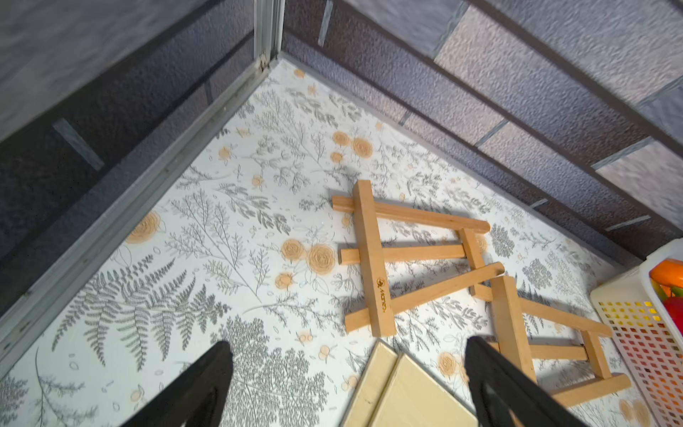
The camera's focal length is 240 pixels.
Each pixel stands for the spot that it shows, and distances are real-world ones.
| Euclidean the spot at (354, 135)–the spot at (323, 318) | 290 mm |
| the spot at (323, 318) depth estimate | 302 mm |
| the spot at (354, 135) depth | 432 mm |
